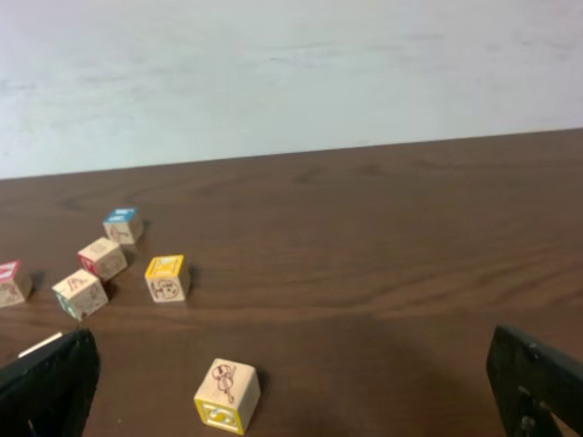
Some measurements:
Increasing the gripper's distance from the cream cube at pixel (169, 271) requires a lateral move to the right.
To line up with the gripper, the small alphabet block at pixel (228, 392) should be shifted sideways, as seen in the image, to the right.
Along the image's vertical axis, the cream cube at pixel (169, 271) is displaced from the small alphabet block at pixel (228, 392) in this direction: up.
